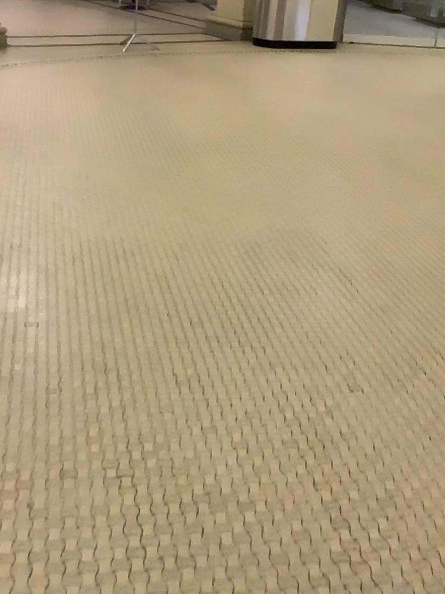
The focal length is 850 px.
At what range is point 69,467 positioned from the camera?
2.39m

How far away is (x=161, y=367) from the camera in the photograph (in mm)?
2961

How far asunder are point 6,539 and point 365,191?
345 centimetres

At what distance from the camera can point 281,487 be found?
241cm

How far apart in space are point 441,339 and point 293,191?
5.76 ft

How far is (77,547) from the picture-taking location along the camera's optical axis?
210 cm

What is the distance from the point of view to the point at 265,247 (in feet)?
13.4

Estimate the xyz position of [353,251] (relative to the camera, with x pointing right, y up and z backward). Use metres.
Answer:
(0.64, 0.22, -4.15)

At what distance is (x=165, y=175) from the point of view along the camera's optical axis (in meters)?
4.93

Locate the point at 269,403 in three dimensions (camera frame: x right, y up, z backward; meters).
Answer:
(0.15, -0.35, -2.82)

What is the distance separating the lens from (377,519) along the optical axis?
2.33m

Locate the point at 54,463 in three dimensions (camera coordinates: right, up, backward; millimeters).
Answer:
(-474, -467, -2395)

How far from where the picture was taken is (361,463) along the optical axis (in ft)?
8.40

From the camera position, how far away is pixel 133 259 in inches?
150
